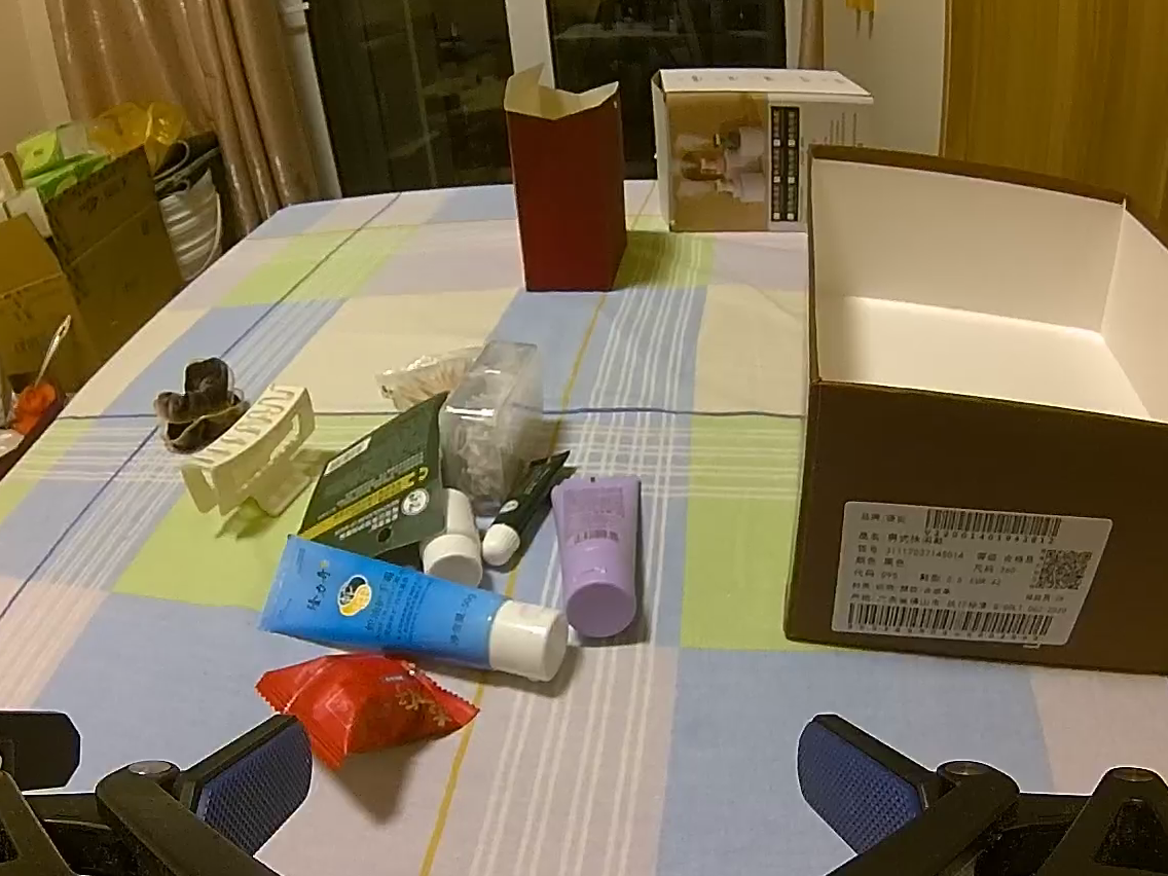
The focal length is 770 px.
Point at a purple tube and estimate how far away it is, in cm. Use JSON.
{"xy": [597, 556], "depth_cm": 30.7}
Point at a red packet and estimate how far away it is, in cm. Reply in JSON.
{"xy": [366, 710], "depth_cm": 25.3}
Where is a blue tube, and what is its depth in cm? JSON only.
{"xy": [407, 613], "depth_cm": 30.2}
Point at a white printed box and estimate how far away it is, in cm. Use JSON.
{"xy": [746, 150], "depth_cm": 58.3}
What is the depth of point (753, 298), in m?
0.54
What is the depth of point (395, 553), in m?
0.34
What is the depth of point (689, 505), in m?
0.37
